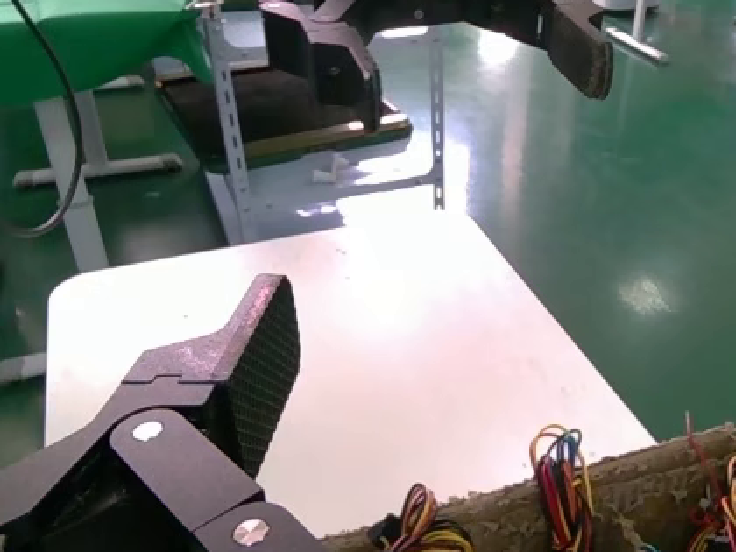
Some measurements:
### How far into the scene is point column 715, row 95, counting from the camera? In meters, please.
Roughly 3.11m.

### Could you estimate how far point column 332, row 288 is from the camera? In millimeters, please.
Roughly 1058mm.

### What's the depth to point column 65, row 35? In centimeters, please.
Estimated at 140cm.

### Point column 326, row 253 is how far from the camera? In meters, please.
It's roughly 1.13m from the lens.

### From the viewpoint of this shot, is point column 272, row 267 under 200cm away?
Yes.

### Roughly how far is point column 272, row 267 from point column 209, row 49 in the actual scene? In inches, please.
24in

